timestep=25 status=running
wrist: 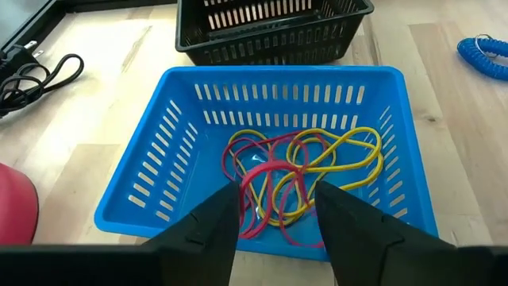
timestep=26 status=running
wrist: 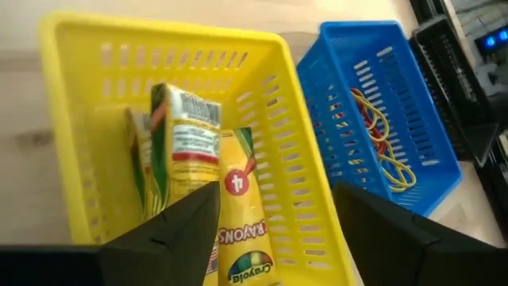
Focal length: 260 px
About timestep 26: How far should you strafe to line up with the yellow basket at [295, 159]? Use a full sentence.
The off-center distance of the yellow basket at [295, 159] from the gripper centerline is 13 mm to the right.
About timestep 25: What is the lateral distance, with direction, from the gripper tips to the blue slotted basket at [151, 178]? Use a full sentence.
In the left-right direction, the blue slotted basket at [151, 178] is displaced from the claw by 74 mm to the left.
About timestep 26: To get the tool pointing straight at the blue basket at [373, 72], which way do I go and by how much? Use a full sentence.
To center the blue basket at [373, 72] on the tool axis, the gripper moves 105 mm to the right and 38 mm up.
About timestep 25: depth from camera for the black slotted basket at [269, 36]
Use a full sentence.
The camera sees the black slotted basket at [269, 36] at a depth of 200 mm.
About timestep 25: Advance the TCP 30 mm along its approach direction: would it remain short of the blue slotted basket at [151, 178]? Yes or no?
Yes
